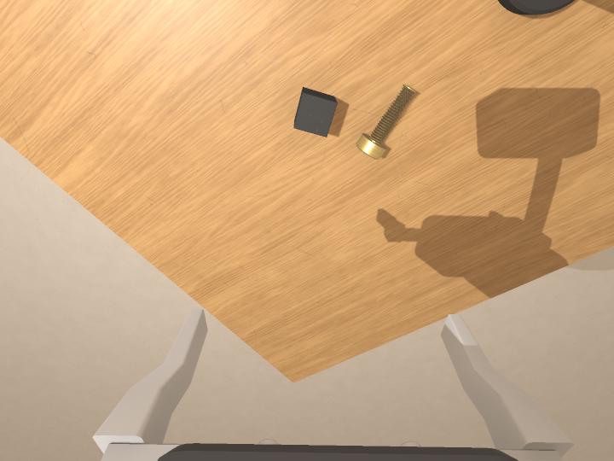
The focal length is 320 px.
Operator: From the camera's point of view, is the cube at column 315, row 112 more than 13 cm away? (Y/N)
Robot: Y
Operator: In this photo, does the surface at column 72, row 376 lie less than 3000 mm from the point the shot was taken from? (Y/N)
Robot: Y
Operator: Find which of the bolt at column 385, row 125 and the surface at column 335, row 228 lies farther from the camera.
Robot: the surface at column 335, row 228
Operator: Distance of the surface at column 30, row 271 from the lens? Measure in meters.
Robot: 1.267 m
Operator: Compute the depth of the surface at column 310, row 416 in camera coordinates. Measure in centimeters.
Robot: 184.5 cm
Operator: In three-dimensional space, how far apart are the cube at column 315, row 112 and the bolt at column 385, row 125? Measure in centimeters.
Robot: 7.4 cm
